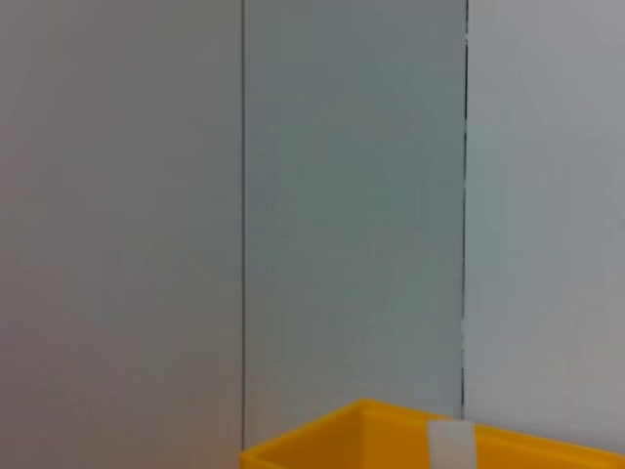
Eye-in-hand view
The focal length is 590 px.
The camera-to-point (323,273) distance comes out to 53 centimetres.
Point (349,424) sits 44 centimetres from the camera.
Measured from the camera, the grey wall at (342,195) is 55 centimetres away.
